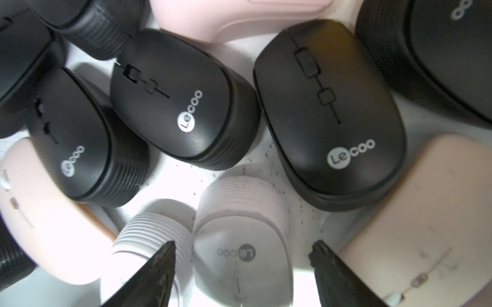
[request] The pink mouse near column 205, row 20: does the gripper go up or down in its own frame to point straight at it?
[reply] Up.
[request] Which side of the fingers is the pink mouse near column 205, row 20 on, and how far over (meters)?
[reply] 0.022 meters to the left.
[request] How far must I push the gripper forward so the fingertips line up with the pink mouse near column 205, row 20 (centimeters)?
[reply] ~4.9 centimeters.
